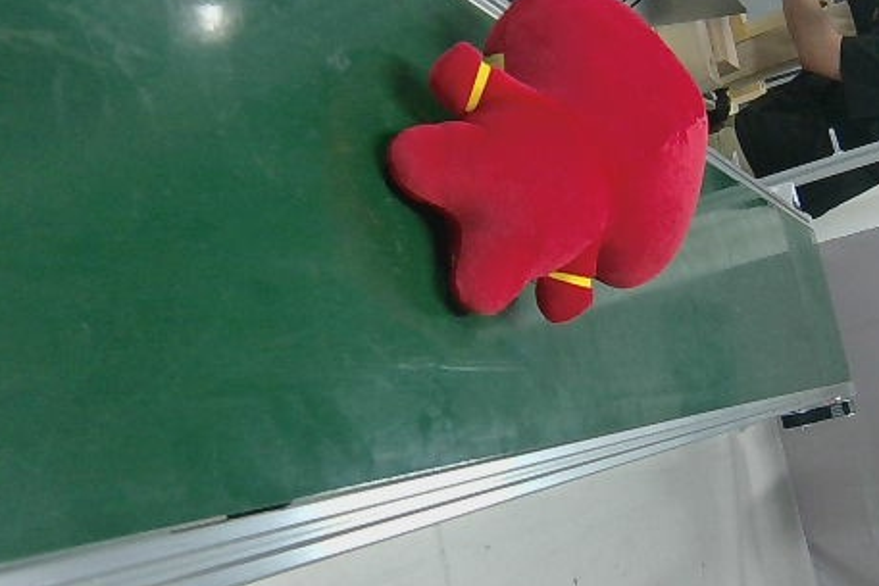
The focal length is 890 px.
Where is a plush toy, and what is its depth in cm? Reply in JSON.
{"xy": [526, 202], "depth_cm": 39.1}
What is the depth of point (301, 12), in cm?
34.9
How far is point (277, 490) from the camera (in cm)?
27.6
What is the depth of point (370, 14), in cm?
39.5
